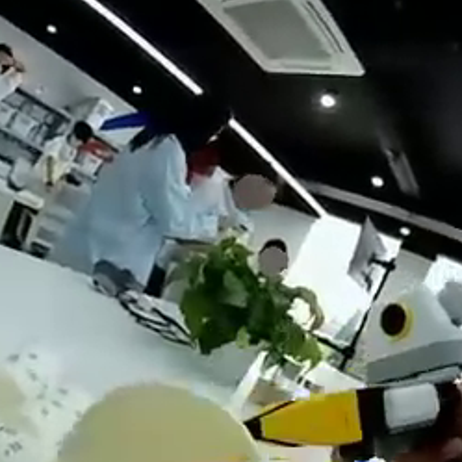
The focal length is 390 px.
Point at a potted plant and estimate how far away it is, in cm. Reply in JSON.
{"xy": [232, 305], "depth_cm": 80.6}
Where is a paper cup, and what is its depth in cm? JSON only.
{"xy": [149, 438], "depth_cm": 11.8}
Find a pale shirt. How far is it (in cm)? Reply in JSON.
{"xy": [141, 203], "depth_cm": 130.1}
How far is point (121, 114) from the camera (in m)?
5.460
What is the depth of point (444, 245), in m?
5.666
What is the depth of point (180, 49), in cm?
376.6
